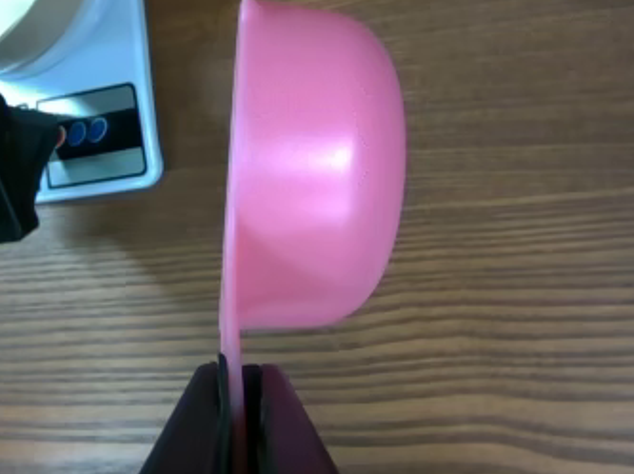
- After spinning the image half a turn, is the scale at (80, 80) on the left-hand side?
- no
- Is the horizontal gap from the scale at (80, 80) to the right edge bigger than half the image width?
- yes
